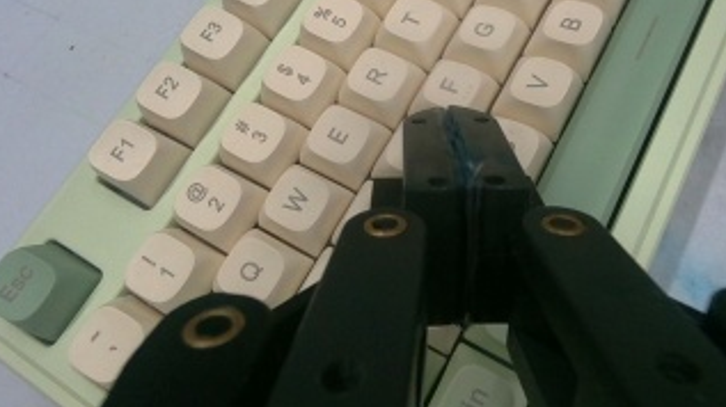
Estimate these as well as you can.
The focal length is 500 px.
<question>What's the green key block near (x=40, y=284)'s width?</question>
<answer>The width of the green key block near (x=40, y=284) is 2.0 cm.</answer>
